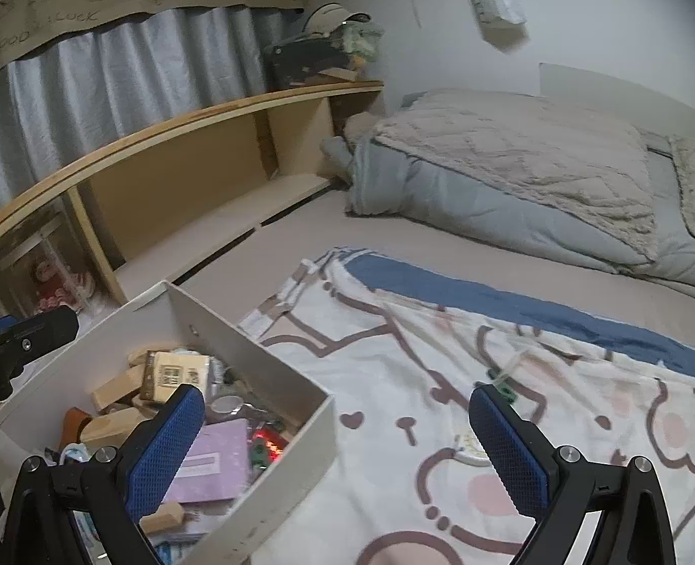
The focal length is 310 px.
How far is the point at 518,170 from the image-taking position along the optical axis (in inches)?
21.75

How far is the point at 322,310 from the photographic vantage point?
434mm

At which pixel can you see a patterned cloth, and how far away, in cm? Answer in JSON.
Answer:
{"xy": [437, 379], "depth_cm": 32.7}

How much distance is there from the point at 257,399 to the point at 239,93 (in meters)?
0.974

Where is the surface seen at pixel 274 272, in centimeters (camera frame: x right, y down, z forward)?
(-13.3, -1.8, 55.9)

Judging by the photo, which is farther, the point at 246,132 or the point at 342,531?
the point at 246,132

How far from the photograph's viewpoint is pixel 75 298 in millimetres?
425

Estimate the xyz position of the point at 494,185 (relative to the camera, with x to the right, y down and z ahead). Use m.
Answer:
(0.304, -0.203, 0.576)

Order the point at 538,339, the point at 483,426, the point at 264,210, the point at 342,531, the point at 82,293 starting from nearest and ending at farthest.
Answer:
the point at 483,426
the point at 342,531
the point at 538,339
the point at 82,293
the point at 264,210

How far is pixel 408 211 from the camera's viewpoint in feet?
2.221

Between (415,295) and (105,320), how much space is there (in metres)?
0.408

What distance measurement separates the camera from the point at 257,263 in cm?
59.0

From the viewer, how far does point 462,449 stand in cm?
25.6

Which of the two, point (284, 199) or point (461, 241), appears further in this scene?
point (284, 199)

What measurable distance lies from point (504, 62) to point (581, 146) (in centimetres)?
41.7

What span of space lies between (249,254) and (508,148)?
595 millimetres

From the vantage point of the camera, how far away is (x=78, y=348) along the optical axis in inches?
9.67

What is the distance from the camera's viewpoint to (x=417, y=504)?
22.2 centimetres
